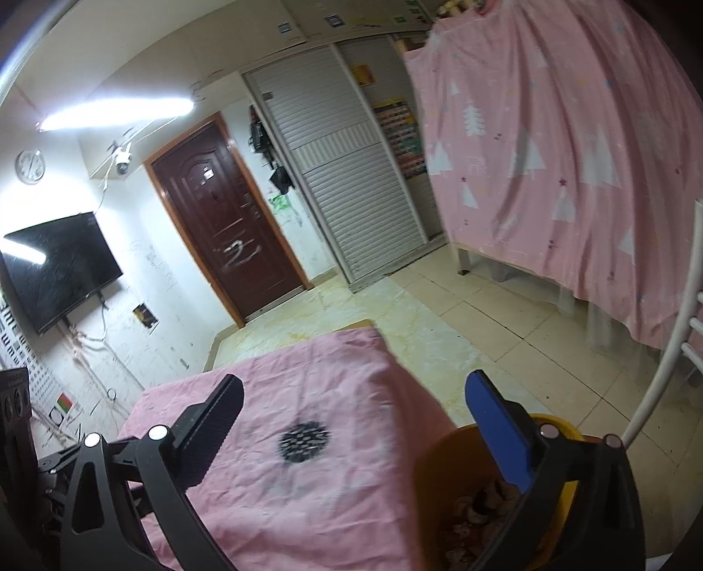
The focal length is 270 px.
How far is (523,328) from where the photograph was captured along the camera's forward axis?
111.9 cm

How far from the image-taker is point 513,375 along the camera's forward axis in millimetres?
951

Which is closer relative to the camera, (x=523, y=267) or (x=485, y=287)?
(x=523, y=267)

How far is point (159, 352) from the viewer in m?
1.57

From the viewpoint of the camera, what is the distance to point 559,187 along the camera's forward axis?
2.448ft

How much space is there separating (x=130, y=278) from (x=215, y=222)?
3.319 ft

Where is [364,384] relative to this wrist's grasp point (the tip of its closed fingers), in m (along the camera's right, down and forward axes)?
(0.010, 0.045, 0.124)

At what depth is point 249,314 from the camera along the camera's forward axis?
106.07 inches

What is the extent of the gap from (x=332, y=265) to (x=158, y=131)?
7.068 ft

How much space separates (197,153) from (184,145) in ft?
0.61

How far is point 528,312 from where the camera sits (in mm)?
1180

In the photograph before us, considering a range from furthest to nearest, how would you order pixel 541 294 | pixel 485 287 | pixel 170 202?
1. pixel 170 202
2. pixel 485 287
3. pixel 541 294

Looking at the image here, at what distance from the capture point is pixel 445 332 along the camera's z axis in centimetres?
137.1

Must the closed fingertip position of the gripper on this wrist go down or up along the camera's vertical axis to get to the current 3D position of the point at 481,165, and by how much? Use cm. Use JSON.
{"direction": "up", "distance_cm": 69.1}

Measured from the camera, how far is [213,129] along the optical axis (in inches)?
75.48

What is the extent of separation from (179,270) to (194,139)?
1311 mm

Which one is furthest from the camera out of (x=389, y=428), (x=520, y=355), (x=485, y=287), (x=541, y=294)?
(x=485, y=287)

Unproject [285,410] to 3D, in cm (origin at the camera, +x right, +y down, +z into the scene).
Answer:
(-7.5, 12.1, 27.4)

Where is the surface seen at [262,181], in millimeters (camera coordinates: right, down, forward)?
(-843, -1096, 2223)

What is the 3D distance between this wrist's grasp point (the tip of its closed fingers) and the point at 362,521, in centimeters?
11.7

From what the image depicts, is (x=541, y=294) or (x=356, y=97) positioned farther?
(x=356, y=97)

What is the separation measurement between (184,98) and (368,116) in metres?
1.39

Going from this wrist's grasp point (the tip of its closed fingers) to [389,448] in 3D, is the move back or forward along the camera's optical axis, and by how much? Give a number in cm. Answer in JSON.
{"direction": "forward", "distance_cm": 6.3}

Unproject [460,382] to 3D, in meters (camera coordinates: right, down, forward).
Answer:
(0.463, 0.356, 1.064)

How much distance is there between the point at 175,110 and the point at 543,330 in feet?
8.32

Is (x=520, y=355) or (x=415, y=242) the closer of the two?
(x=520, y=355)

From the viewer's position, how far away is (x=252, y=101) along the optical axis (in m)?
1.47
